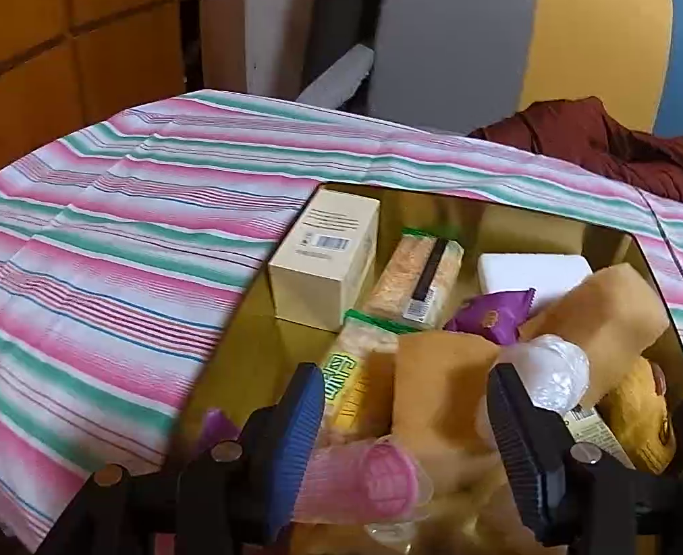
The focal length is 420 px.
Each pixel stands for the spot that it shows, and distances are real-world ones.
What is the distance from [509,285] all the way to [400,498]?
0.649 ft

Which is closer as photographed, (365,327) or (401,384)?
(401,384)

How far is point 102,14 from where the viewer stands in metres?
0.608

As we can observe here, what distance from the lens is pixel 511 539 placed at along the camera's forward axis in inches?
6.24

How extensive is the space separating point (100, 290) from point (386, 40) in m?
0.886

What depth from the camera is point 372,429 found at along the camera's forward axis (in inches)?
8.05

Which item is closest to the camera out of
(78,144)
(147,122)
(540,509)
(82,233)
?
(540,509)

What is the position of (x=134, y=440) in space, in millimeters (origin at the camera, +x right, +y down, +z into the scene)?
(-132, 100, 222)

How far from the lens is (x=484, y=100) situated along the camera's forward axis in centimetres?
90.5

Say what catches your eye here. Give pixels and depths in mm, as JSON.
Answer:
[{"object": "cream box", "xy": [326, 256], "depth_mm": 268}, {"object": "white block", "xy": [532, 273], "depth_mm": 298}, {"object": "green-edged cracker pack", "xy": [421, 270], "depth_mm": 303}, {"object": "pink ribbed roller", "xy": [374, 479], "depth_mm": 146}, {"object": "purple wrapper", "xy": [492, 314], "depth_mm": 244}]

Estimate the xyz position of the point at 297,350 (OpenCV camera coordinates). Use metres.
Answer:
(-0.030, 0.049, 0.276)

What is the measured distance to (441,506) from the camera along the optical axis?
6.85 inches

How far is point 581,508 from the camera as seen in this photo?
6.0 centimetres

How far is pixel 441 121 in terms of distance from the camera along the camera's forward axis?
3.172 feet

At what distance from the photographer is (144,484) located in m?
0.074

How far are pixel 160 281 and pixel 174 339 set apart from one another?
65 mm

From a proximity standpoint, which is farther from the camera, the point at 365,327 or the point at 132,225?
the point at 132,225

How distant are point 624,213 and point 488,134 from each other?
0.893 feet
